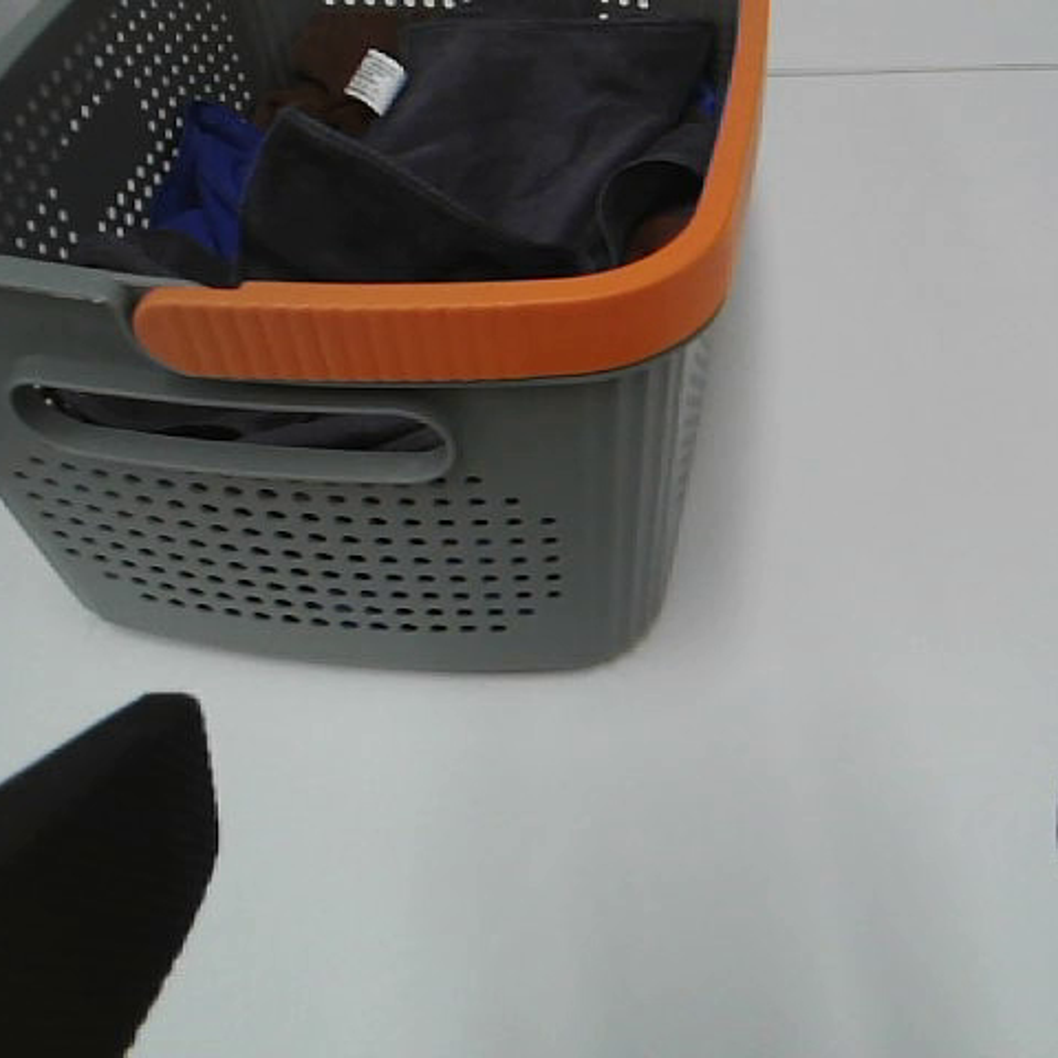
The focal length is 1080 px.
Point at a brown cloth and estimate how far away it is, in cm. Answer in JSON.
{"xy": [325, 54], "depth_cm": 56.0}
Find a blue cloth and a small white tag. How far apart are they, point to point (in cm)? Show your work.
Blue cloth: at (210, 166), depth ≈ 49.7 cm
Small white tag: at (375, 82), depth ≈ 52.6 cm
Offset across the image ≈ 8.4 cm
Depth offset = 52.6 - 49.7 = 2.9 cm
Distance = √(offset across the image² + depth offset²) = √(8.4² + 2.9²) = 8.9 cm
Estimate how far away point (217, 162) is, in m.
0.50
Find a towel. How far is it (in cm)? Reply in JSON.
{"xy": [492, 155], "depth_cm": 51.5}
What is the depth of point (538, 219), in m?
0.50
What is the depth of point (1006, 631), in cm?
42.5
